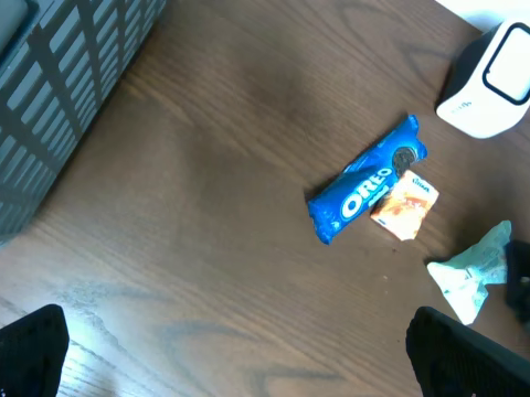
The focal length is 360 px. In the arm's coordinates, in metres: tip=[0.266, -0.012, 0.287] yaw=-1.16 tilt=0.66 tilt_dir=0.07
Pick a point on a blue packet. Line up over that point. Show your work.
Blue packet: at (371, 174)
Going straight down, the gripper lands at: (163, 273)
Gap right in the image ≈ 0.230 m
Gap up in the image ≈ 0.112 m
Image right, in the arm's axes = (cos(yaw), sin(yaw)) = (cos(-1.16), sin(-1.16)) = (0.399, -0.917)
Image up, in the arm's axes = (-sin(yaw), cos(yaw)) = (0.917, 0.399)
Move = gap right × image right + gap up × image up = 0.230 × (0.399, -0.917) + 0.112 × (0.917, 0.399) = (0.194, -0.166) m
New position = tip + move = (0.266, -0.012) + (0.194, -0.166) = (0.460, -0.178) m
Length of the move = √(0.194² + (-0.166)²) = 0.255 m
Lined up before moving (within 0.02 m)? 0.255 ≥ 0.02, so no
